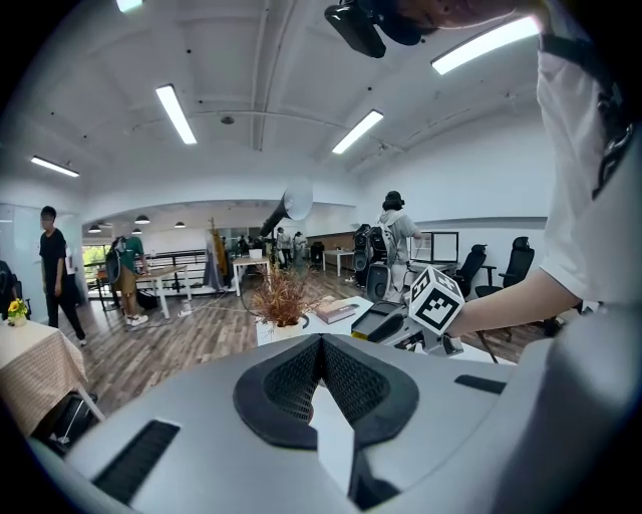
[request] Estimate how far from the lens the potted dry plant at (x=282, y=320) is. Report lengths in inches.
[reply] 17.2
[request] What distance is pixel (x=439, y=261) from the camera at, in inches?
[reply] 75.0
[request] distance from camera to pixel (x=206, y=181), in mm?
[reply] 2629
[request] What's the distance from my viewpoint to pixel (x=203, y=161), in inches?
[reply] 99.2
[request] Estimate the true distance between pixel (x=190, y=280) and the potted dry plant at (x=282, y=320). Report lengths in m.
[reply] 3.857
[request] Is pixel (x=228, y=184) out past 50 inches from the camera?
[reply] Yes.
